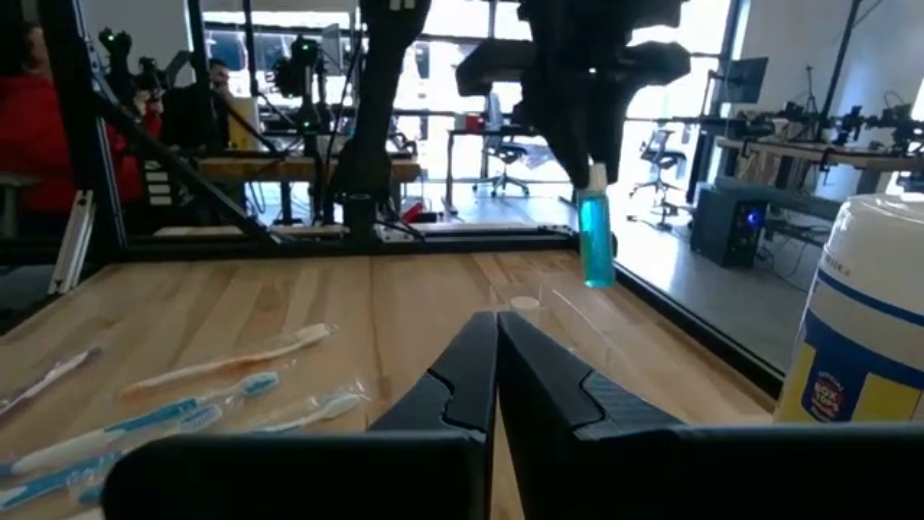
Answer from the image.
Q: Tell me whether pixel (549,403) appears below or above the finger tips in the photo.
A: below
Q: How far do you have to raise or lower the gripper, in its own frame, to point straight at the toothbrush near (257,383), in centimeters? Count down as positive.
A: 18.8
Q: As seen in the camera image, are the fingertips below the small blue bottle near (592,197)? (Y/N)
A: Y
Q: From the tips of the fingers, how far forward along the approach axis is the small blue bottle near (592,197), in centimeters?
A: 23.7
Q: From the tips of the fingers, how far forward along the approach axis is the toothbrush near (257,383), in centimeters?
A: 24.0
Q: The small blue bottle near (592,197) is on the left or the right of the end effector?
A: right
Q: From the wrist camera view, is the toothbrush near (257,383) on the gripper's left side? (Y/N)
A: Y
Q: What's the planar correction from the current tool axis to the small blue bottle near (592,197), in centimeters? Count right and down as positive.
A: (8.5, 2.4)
